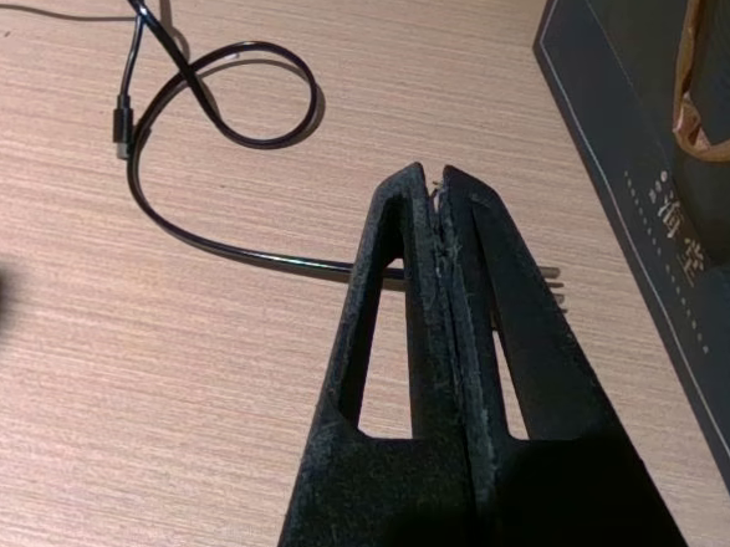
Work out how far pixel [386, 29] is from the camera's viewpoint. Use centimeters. about 41.8 centimeters
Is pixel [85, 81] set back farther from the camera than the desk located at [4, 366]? yes
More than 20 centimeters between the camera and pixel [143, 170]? yes
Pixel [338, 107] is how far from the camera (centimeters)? about 38.0 centimeters
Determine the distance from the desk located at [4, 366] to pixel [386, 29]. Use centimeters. about 25.1 centimeters
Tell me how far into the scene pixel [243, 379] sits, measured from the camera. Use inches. about 11.6 inches
